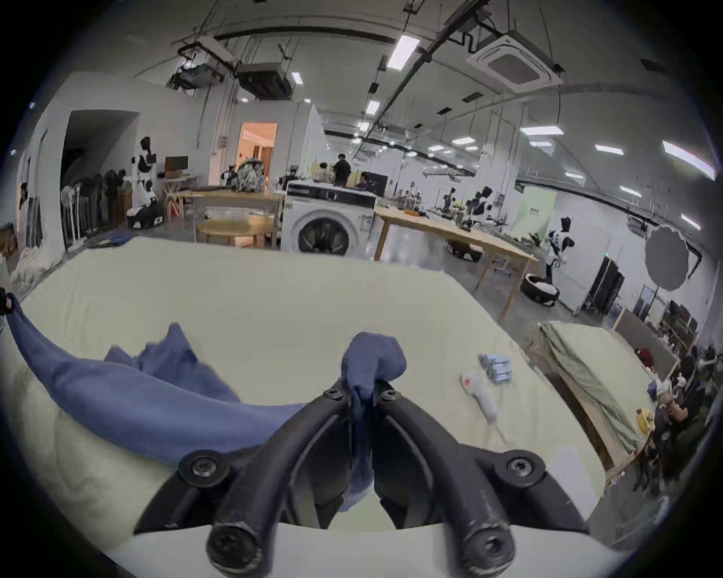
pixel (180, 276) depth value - 0.55 m.
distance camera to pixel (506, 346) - 0.59 m.
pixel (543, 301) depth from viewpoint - 2.73 m.
